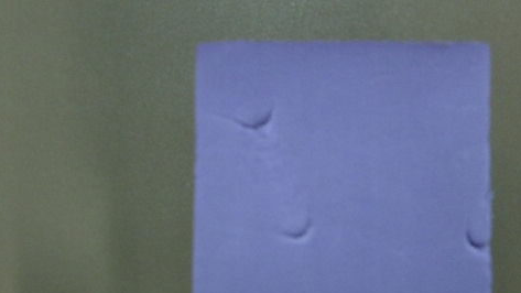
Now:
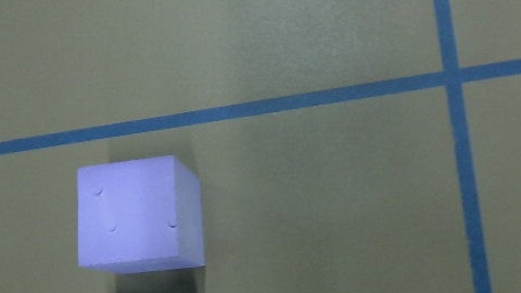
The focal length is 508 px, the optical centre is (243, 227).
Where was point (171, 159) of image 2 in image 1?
[478, 51]
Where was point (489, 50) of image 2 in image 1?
out of view
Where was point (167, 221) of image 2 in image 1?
[466, 229]
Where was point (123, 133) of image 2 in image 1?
out of view
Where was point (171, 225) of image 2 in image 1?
[474, 240]
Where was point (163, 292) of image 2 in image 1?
out of view
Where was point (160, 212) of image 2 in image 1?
[442, 199]
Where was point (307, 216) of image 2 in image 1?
out of view
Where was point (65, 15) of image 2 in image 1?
out of view
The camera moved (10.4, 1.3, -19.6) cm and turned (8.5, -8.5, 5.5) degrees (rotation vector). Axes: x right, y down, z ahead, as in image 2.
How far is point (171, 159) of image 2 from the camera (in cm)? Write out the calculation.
In image 1: (478, 51)
Lens distortion: small
With the camera's turn undone = (478, 51) rotated by (-8.5, 8.5, -5.5) degrees = (548, 96)
Disparity in x = 548 − 171 = 377 px
Pixels from centre = 548 − 243 = 305 px
Depth = (focal length × move right − pixels from centre × move ahead) / disparity = (508 × 10.4 − 305 × (-19.6)) / 377 = (5283.2 − (-5978)) / 377 = 11261.2 / 377 = 29.9 cm
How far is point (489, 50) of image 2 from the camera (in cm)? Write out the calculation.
In image 1: out of view, so can't triangulate
Depth ≈ 33.3 cm
